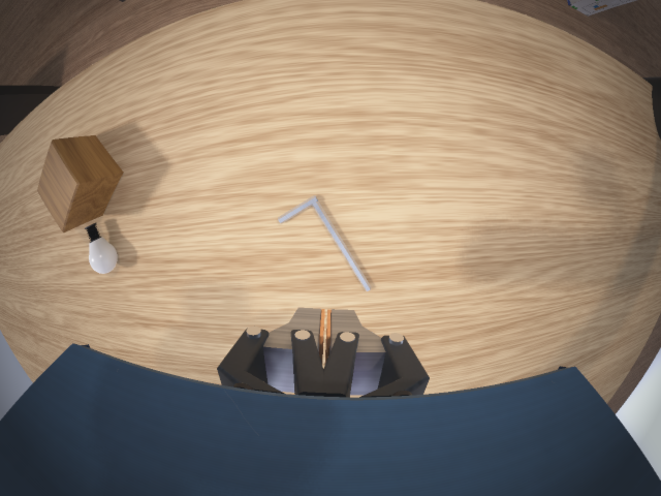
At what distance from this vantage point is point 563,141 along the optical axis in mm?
145

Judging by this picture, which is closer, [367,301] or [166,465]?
[166,465]

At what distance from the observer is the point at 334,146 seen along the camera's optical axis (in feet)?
0.521

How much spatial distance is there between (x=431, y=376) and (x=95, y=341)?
0.405 m

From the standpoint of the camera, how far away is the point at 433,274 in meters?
0.189

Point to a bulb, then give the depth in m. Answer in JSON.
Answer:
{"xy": [100, 251], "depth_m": 0.167}

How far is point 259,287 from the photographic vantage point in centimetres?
19.7

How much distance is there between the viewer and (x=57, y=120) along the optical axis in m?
0.142

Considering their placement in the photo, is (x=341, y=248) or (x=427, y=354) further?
(x=427, y=354)

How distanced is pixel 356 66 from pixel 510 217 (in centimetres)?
15.3

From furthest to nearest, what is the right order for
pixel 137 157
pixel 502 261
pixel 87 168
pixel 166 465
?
1. pixel 502 261
2. pixel 137 157
3. pixel 87 168
4. pixel 166 465

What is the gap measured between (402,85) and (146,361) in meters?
0.361

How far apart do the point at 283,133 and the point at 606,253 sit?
1.098 ft

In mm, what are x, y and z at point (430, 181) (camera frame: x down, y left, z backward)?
(-44, -66, -165)

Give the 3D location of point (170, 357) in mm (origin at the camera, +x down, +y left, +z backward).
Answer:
(115, 169, -233)

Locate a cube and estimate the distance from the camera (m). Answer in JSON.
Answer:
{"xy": [77, 180], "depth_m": 0.118}

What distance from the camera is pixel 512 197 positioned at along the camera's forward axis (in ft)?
0.542

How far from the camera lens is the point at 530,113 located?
0.141m

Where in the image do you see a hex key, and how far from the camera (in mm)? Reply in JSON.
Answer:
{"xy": [333, 233], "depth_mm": 175}

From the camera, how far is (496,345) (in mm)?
216
